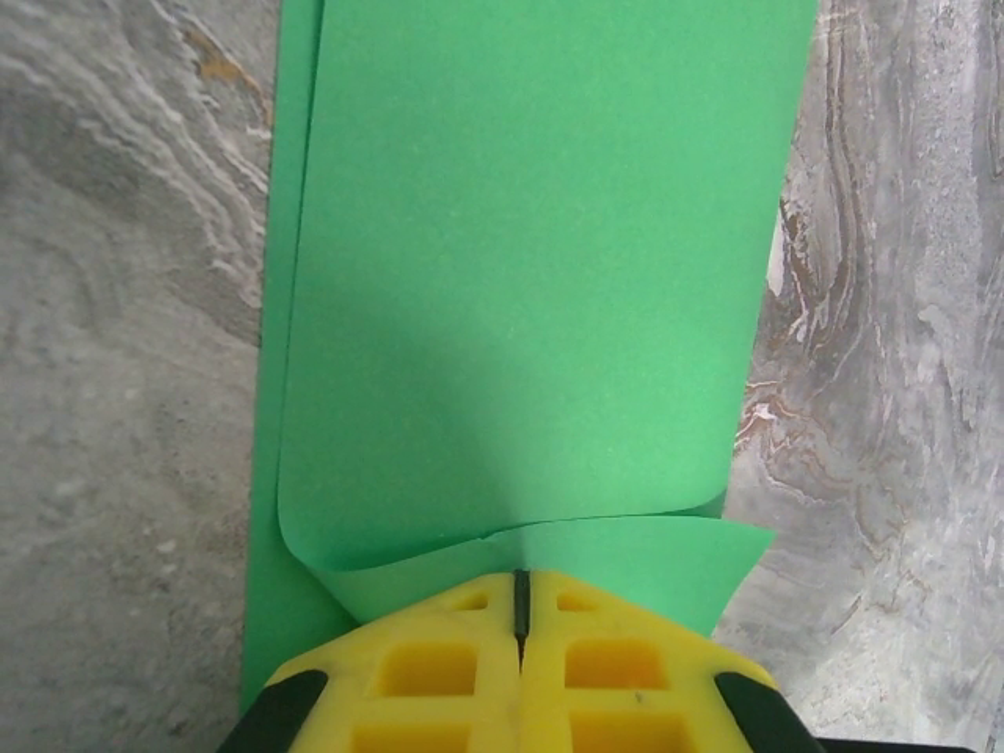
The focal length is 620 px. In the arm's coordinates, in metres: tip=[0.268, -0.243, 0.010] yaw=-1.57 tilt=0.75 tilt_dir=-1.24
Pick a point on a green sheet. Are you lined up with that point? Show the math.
Green sheet: pixel (524, 250)
Where the gripper would land if lowered straight down: (508, 602)
Offset right in the image ≈ 0.002 m
Offset up in the image ≈ 0.053 m
Image right, in the arm's axes = (cos(yaw), sin(yaw)) = (cos(-1.57), sin(-1.57)) = (0.001, -1.000)
Image up, in the arm's axes = (-sin(yaw), cos(yaw)) = (1.000, 0.001)
Move = offset right × image right + offset up × image up = 0.002 × (0.001, -1.000) + 0.053 × (1.000, 0.001) = (0.053, -0.002) m
New position = tip + move = (0.268, -0.243) + (0.053, -0.002) = (0.321, -0.245) m
Distance to move = √(0.053² + (-0.002)²) = 0.053 m
Lined up (within 0.02 m)? 0.053 ≥ 0.02, so no
